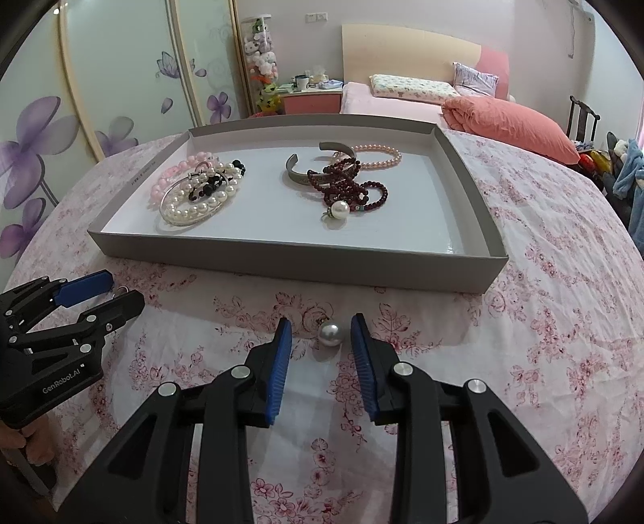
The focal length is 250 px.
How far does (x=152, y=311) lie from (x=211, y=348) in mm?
59

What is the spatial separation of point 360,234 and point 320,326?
7.2 cm

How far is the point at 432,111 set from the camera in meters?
1.212

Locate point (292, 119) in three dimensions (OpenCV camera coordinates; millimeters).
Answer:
(-35, -170, 260)

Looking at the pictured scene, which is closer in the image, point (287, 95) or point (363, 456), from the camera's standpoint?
point (363, 456)

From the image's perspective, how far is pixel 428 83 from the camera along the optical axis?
4.581 feet

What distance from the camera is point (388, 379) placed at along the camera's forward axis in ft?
0.242

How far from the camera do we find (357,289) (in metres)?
0.143

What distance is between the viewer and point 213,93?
1361 mm

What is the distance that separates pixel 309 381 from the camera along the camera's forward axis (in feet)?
0.366

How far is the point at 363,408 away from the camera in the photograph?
10.1cm

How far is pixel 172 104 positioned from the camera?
102.7 cm

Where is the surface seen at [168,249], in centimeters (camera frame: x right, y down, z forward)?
(-10.2, -0.8, 14.4)

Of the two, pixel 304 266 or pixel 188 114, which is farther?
pixel 188 114

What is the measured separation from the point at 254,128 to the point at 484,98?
49.38 inches

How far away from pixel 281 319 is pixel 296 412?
1.84 inches

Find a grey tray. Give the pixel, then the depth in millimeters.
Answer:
(298, 260), 130 millimeters

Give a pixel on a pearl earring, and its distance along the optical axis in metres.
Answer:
(331, 333), 0.124 metres

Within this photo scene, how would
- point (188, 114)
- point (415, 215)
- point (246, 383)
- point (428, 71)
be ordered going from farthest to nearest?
point (428, 71) → point (188, 114) → point (415, 215) → point (246, 383)
